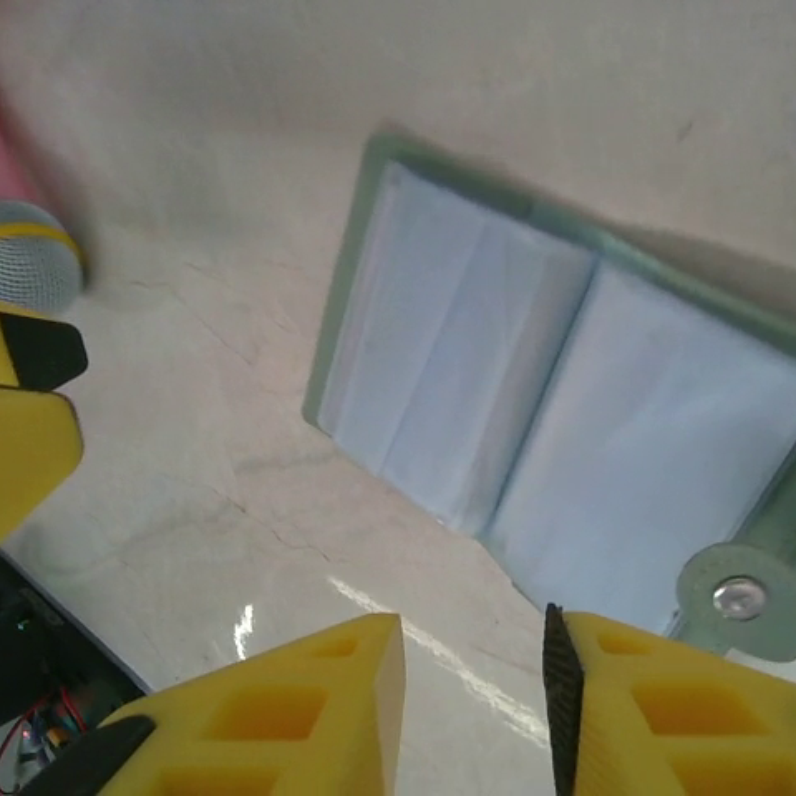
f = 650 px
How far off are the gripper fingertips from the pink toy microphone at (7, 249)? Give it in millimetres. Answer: 284 mm
